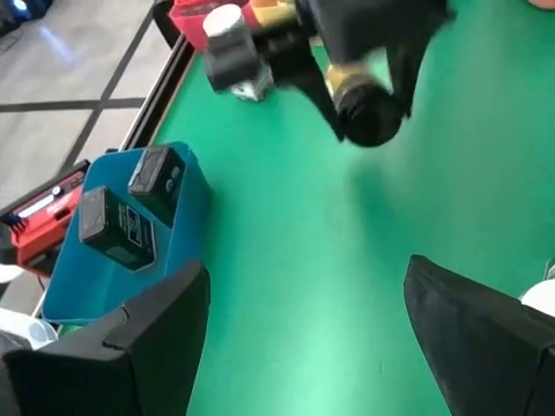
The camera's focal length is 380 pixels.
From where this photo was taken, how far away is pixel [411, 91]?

25.7 centimeters

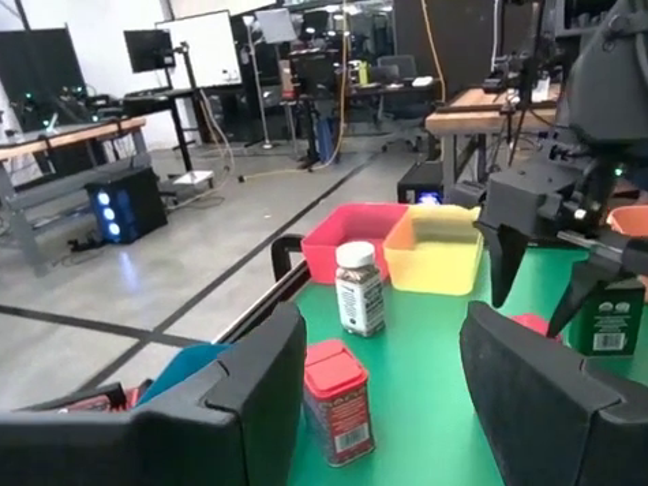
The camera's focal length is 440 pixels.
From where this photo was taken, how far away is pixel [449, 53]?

351.4 centimeters

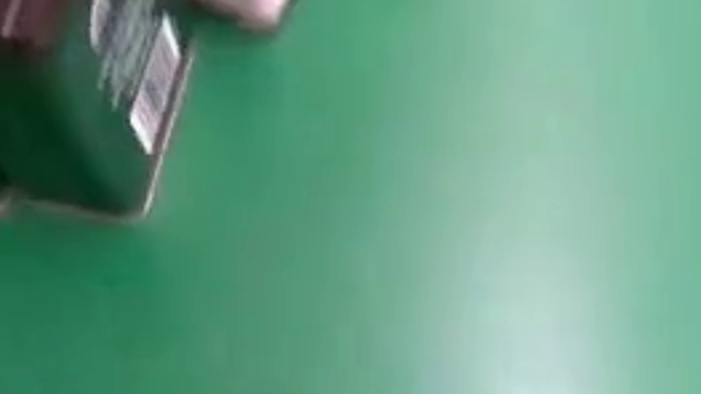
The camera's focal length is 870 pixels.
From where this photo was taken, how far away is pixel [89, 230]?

22.6 centimeters

